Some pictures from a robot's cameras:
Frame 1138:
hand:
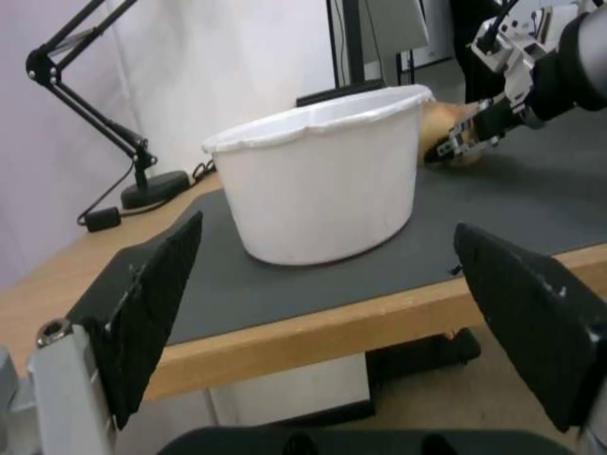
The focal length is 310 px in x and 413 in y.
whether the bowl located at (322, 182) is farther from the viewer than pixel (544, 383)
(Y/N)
Y

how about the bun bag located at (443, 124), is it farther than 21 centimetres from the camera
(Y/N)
Y

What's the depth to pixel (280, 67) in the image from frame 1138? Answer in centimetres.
It's about 80.4 centimetres away.

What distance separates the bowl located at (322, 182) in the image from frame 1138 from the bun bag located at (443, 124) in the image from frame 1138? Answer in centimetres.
It's about 24.8 centimetres.

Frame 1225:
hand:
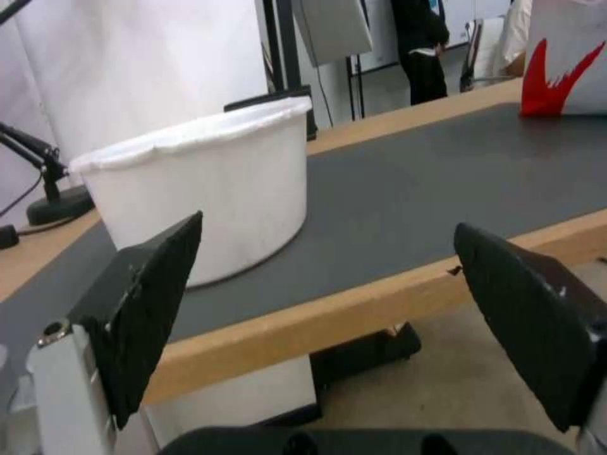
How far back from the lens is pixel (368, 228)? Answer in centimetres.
Depth: 29.6 centimetres.

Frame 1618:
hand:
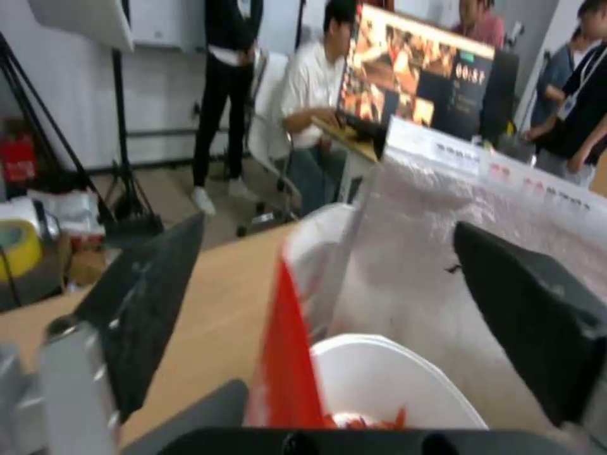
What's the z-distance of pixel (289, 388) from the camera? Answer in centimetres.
About 15.3 centimetres from the camera.

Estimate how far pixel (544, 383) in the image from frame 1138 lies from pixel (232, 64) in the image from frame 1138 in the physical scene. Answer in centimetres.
Estimated: 83.7 centimetres.

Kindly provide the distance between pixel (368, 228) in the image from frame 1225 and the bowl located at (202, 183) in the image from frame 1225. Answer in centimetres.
Just about 15.5 centimetres.

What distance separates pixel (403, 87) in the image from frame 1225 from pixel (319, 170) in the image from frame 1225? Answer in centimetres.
Roughly 288.9 centimetres in a straight line.

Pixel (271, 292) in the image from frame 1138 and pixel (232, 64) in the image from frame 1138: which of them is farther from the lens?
Pixel (232, 64) in the image from frame 1138, I'd say.

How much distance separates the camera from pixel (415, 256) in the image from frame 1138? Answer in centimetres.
Approximately 26.3 centimetres.

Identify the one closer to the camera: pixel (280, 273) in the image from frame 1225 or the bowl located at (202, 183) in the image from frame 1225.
The bowl located at (202, 183) in the image from frame 1225 is closer.

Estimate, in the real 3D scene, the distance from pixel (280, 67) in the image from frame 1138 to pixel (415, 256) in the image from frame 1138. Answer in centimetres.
Best guess: 65.3 centimetres.

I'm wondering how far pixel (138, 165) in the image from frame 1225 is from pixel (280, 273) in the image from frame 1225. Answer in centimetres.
Close to 12.5 centimetres.

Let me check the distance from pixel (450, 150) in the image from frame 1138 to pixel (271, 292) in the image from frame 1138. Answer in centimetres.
The distance is about 27.8 centimetres.

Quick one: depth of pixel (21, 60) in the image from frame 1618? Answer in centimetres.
Roughly 194.0 centimetres from the viewpoint.

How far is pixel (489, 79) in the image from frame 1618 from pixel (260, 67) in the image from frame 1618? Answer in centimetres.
136.6 centimetres

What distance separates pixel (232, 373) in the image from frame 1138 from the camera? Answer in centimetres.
Estimated at 23.5 centimetres.

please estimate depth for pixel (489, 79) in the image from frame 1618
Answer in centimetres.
140.5 centimetres, roughly.

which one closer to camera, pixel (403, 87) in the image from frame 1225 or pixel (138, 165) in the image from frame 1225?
Pixel (138, 165) in the image from frame 1225, by the look of it.

